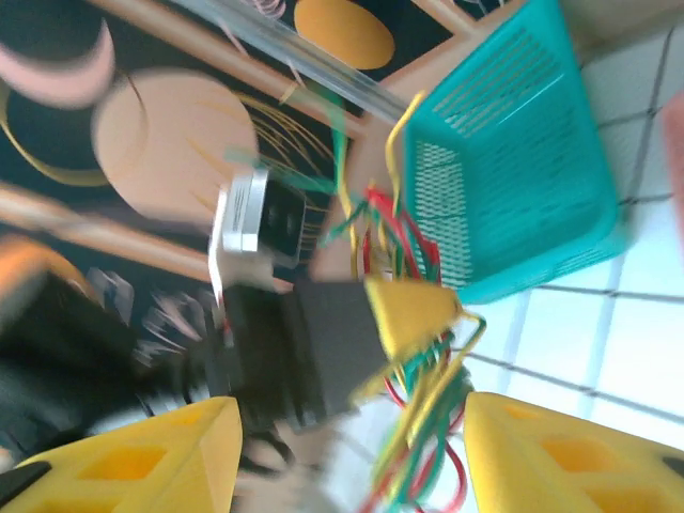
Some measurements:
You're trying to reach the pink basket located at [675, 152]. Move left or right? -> Right
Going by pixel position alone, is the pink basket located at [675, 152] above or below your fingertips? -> Above
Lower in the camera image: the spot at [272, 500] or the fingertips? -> The spot at [272, 500]
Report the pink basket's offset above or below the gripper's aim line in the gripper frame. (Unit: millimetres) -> Up: 1 mm
